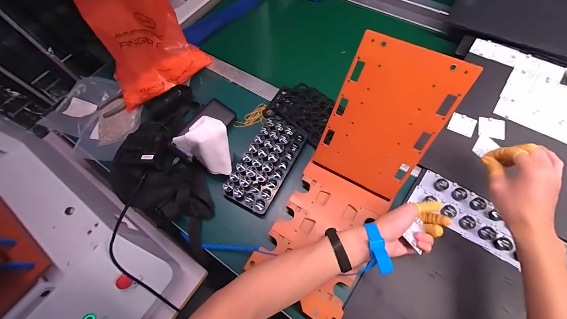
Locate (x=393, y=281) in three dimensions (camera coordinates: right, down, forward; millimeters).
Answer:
(185, 207, 404)

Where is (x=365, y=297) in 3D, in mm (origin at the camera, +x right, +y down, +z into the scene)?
(137, 231, 399)

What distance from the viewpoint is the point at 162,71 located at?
56.4 centimetres

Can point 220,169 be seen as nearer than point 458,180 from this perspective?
Yes

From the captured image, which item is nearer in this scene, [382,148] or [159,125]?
[382,148]

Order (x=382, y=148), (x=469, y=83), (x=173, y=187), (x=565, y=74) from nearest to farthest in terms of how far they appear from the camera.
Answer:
(x=469, y=83)
(x=382, y=148)
(x=173, y=187)
(x=565, y=74)

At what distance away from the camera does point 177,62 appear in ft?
1.981

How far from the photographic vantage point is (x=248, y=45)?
1.199 meters

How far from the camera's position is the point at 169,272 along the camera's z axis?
532 mm

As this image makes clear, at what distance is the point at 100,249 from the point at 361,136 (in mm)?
544

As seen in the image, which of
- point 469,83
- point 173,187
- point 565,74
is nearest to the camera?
point 469,83

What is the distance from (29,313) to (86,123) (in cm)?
37.7

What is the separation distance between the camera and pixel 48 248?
0.464m

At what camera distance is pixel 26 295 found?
0.402m

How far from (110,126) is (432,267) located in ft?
2.400

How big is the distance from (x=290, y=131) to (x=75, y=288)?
510mm

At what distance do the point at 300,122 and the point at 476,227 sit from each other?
15.21 inches

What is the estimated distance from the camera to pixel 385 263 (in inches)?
13.48

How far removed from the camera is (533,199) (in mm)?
334

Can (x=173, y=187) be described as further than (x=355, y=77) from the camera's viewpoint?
Yes

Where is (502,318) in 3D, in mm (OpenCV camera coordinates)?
(352, 255, 385)

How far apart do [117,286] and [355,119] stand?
0.545m

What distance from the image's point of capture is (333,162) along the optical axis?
0.447m
